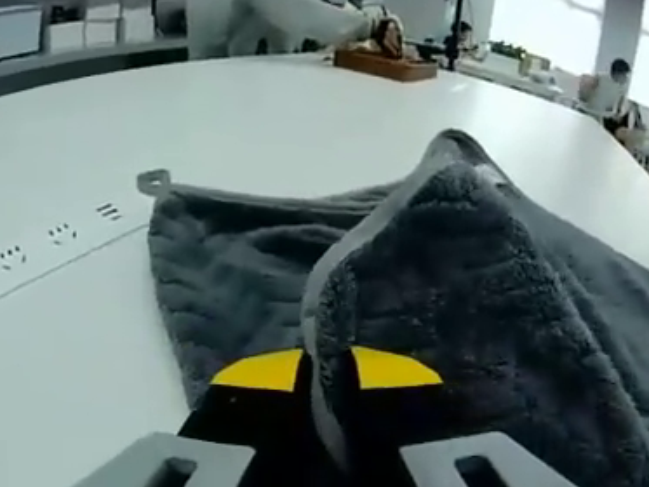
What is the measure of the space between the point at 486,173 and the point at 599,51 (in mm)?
5954

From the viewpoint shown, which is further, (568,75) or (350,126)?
(568,75)

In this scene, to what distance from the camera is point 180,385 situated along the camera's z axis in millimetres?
143

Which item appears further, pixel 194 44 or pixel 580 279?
pixel 194 44

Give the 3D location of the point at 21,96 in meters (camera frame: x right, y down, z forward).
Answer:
(-0.586, -0.254, 0.486)

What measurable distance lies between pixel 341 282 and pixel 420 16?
19.403ft

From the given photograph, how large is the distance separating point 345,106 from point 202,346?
0.523 metres

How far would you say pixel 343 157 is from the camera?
15.21 inches

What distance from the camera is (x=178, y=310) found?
160 mm

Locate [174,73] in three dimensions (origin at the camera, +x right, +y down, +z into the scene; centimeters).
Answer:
(-33.5, -36.6, 70.5)

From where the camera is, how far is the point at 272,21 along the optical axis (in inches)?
38.84

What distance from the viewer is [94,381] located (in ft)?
0.434

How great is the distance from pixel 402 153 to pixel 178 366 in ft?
1.147

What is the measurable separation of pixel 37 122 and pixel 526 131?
34.54 inches

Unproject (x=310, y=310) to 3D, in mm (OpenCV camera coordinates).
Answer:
(-5, 22, 121)

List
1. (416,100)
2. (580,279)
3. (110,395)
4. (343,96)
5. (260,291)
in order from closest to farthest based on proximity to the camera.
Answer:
(110,395) < (260,291) < (580,279) < (343,96) < (416,100)

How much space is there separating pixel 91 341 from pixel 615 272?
367mm

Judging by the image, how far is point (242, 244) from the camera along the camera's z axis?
0.218 meters

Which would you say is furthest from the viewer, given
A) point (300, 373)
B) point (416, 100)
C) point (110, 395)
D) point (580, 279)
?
point (416, 100)

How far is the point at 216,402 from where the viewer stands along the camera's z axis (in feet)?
0.273

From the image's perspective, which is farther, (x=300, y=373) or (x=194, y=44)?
(x=194, y=44)

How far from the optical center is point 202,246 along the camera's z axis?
203 mm

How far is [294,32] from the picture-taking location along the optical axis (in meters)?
0.990
